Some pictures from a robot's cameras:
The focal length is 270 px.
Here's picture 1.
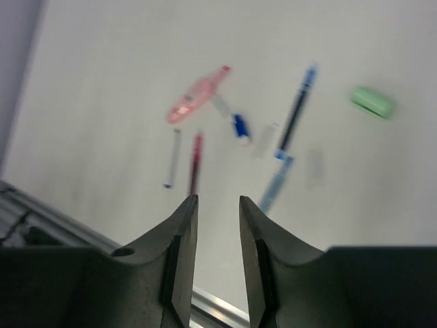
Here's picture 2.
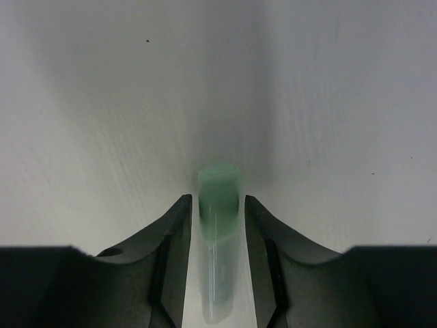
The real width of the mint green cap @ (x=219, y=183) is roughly 2.2 cm.
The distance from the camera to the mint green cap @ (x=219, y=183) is 13.9 cm.
